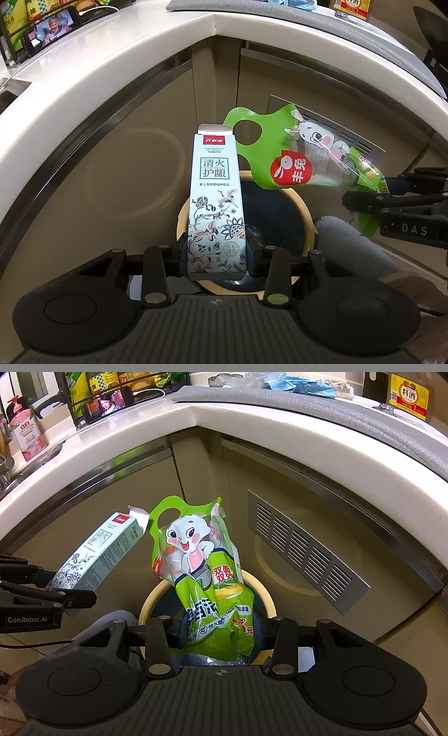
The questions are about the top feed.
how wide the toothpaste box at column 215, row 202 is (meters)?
roughly 0.037 m
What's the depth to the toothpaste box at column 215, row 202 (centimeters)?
14.3 cm.
